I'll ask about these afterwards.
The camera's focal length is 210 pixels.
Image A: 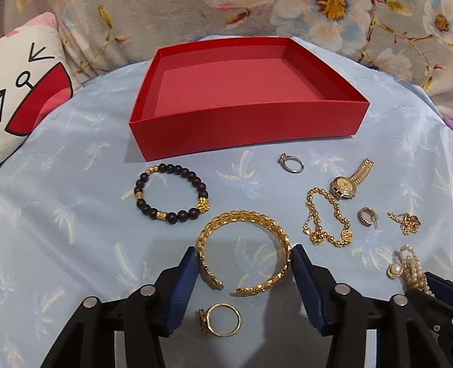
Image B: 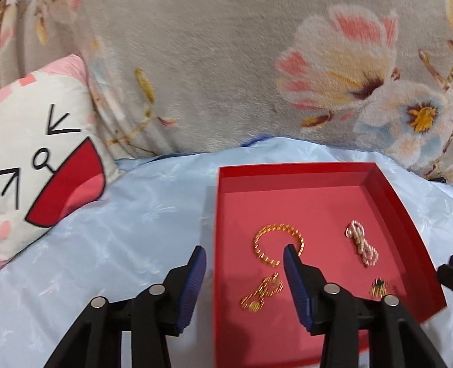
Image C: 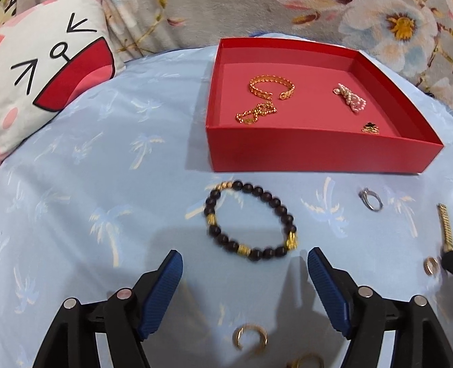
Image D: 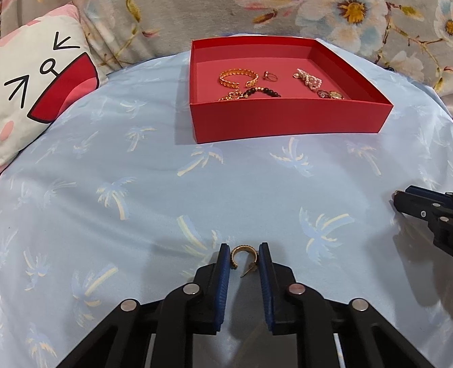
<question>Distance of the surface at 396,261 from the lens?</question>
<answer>~109 mm</answer>
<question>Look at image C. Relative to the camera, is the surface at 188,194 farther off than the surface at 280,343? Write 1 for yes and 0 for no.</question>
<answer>1</answer>
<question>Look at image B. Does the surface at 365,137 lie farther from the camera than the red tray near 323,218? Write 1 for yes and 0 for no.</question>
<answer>1</answer>
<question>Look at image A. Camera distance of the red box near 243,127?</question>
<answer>~182 mm</answer>
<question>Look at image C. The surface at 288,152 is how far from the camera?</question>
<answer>~151 mm</answer>
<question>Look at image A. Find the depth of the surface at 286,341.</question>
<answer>~88 mm</answer>
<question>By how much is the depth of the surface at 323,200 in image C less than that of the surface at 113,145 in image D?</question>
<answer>71 mm</answer>
